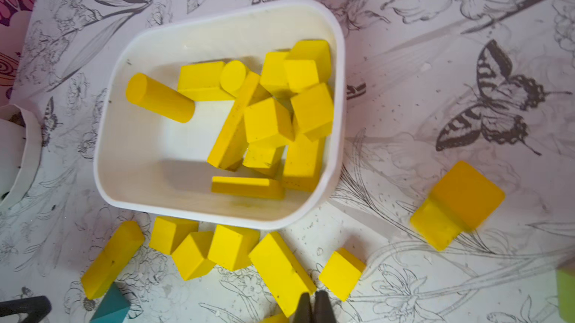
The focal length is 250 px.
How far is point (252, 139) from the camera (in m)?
0.208
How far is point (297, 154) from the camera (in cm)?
22.5
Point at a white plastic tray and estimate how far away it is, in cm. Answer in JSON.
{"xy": [155, 172], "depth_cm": 29.1}
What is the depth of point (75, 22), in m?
0.425
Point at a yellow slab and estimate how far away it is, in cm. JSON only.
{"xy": [257, 188], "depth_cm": 21.6}
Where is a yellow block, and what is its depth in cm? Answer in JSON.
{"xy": [153, 96], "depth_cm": 24.9}
